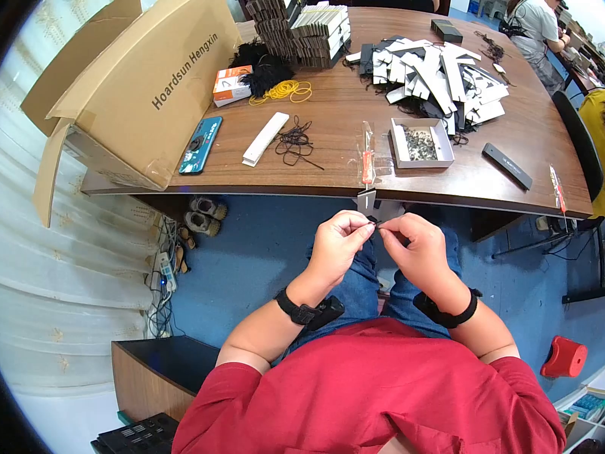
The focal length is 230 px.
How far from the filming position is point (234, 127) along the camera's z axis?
0.496 metres

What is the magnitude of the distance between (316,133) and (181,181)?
32.1cm

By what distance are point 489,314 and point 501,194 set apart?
24.1 centimetres

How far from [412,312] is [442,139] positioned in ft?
1.206

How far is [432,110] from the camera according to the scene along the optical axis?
370mm

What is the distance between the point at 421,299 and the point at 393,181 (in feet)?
0.682

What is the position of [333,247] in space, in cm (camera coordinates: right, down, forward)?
(4.0, 2.7, 30.9)

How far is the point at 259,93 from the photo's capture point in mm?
501

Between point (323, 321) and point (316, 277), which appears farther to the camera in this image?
point (323, 321)

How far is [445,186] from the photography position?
1.176ft

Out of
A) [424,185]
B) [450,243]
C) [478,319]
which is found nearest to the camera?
[478,319]

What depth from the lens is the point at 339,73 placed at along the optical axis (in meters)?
0.486

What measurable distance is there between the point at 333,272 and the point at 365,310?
0.250 m

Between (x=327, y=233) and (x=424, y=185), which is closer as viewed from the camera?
(x=327, y=233)

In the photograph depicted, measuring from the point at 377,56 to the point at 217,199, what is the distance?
1093 mm

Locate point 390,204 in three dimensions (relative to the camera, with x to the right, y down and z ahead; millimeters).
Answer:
(371, -95, 937)

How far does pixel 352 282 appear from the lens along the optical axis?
513mm

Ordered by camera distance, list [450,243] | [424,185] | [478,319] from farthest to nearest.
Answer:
[450,243] > [424,185] > [478,319]

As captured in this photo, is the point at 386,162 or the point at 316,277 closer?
the point at 316,277

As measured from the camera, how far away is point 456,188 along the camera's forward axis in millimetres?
353

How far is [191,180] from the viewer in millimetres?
474

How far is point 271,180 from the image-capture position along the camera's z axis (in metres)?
0.428

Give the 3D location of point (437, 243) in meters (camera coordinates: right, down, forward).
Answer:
(0.169, 0.022, 0.258)
